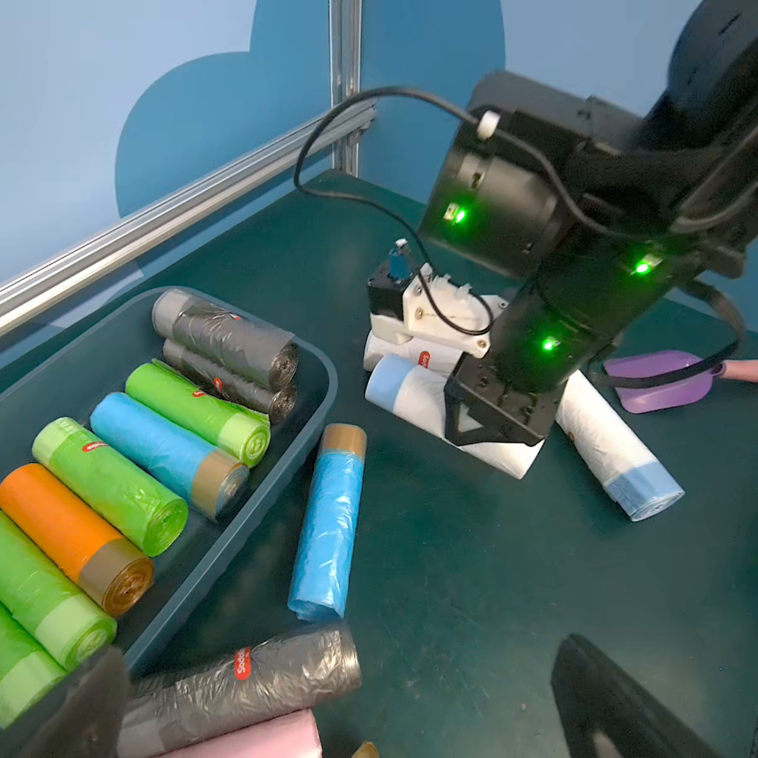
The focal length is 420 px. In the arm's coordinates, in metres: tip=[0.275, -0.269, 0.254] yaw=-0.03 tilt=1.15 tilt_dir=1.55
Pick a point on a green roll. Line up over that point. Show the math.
Green roll: pixel (4, 669)
Going straight down, the gripper lands at: (339, 733)
Gap right in the picture ~ -0.213 m
Gap up in the picture ~ 0.028 m
Picture right, in the arm's axes = (cos(yaw), sin(yaw)) = (cos(-0.03), sin(-0.03)) = (1.000, -0.030)
Picture up, in the arm's axes = (-sin(yaw), cos(yaw)) = (0.030, 1.000)
Move = gap right * picture right + gap up * picture up = -0.213 * (1.000, -0.030) + 0.028 * (0.030, 1.000) = (-0.212, 0.034) m
Target = tip + move = (0.275, -0.269) + (-0.212, 0.034) = (0.063, -0.235) m
Length of the move = sqrt((-0.212)**2 + 0.034**2) = 0.215 m
Lined up to begin with (within 0.02 m)? 0.215 >= 0.02, so no
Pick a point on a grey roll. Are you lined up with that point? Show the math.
Grey roll: pixel (248, 345)
Going straight down, the gripper lands at: (339, 733)
Gap right in the picture ~ -0.076 m
Gap up in the picture ~ 0.249 m
Picture right, in the arm's axes = (cos(yaw), sin(yaw)) = (cos(-0.03), sin(-0.03)) = (1.000, -0.030)
Picture up, in the arm's axes = (-sin(yaw), cos(yaw)) = (0.030, 1.000)
Move = gap right * picture right + gap up * picture up = -0.076 * (1.000, -0.030) + 0.249 * (0.030, 1.000) = (-0.069, 0.251) m
Target = tip + move = (0.275, -0.269) + (-0.069, 0.251) = (0.206, -0.018) m
Length of the move = sqrt((-0.069)**2 + 0.251**2) = 0.260 m
Lined up (within 0.02 m)? 0.260 >= 0.02, so no
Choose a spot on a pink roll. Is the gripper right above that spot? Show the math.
Pink roll: pixel (294, 730)
Going straight down, the gripper lands at: (339, 733)
Gap right in the picture ~ -0.027 m
Gap up in the picture ~ -0.001 m
Picture right, in the arm's axes = (cos(yaw), sin(yaw)) = (cos(-0.03), sin(-0.03)) = (1.000, -0.030)
Picture up, in the arm's axes = (-sin(yaw), cos(yaw)) = (0.030, 1.000)
Move = gap right * picture right + gap up * picture up = -0.027 * (1.000, -0.030) + (-0.001) * (0.030, 1.000) = (-0.027, 0.000) m
Target = tip + move = (0.275, -0.269) + (-0.027, 0.000) = (0.248, -0.269) m
Length of the move = sqrt((-0.027)**2 + 0.000**2) = 0.027 m
Lined up (within 0.02 m)? 0.027 >= 0.02, so no
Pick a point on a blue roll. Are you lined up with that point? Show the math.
Blue roll: pixel (328, 532)
Going straight down, the gripper lands at: (339, 733)
Gap right in the picture ~ -0.007 m
Gap up in the picture ~ 0.112 m
Picture right, in the arm's axes = (cos(yaw), sin(yaw)) = (cos(-0.03), sin(-0.03)) = (1.000, -0.030)
Picture up, in the arm's axes = (-sin(yaw), cos(yaw)) = (0.030, 1.000)
Move = gap right * picture right + gap up * picture up = -0.007 * (1.000, -0.030) + 0.112 * (0.030, 1.000) = (-0.004, 0.112) m
Target = tip + move = (0.275, -0.269) + (-0.004, 0.112) = (0.271, -0.157) m
Length of the move = sqrt((-0.004)**2 + 0.112**2) = 0.112 m
Lined up (within 0.02 m)? 0.112 >= 0.02, so no
